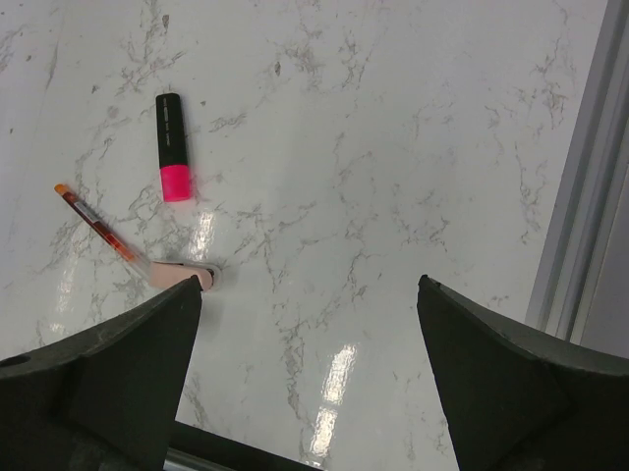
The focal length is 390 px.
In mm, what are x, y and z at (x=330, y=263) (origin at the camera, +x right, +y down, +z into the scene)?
(17, 25, 360)

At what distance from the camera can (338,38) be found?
36.5 centimetres

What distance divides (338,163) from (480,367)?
28.6 centimetres

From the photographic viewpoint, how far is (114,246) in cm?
37.6

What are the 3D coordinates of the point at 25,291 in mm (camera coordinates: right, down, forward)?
(-300, 58, 396)

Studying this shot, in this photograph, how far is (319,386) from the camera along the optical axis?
358 mm

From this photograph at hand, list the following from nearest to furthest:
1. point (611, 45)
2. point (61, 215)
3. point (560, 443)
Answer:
point (560, 443) → point (611, 45) → point (61, 215)

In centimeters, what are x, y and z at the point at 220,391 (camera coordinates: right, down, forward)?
(-8.9, 14.9, 36.9)

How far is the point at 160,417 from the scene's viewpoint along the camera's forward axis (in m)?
0.111

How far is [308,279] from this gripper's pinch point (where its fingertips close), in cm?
21.4

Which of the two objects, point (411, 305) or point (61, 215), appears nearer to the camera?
point (411, 305)

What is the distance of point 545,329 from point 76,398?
1.240 ft

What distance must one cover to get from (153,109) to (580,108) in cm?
40.3

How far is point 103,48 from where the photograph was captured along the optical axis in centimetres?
39.3

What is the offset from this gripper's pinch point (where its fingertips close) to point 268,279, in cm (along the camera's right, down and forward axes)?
(-4.0, 2.0, 21.8)

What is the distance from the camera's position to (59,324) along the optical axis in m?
0.390

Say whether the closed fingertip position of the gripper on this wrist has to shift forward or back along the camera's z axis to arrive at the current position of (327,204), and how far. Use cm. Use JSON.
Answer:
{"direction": "forward", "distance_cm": 21.3}

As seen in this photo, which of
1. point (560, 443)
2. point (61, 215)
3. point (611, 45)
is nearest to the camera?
point (560, 443)

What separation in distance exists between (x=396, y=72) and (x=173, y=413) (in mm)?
340

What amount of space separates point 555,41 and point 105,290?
1.603ft

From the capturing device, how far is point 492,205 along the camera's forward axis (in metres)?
0.345

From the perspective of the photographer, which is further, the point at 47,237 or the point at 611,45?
the point at 47,237

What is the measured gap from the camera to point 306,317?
0.362 m

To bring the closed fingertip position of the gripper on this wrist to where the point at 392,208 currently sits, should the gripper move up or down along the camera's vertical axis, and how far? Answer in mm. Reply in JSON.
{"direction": "up", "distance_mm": 46}

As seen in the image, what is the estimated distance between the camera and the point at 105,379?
82mm

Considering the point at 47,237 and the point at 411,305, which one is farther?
the point at 47,237

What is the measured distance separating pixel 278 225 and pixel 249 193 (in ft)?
0.138
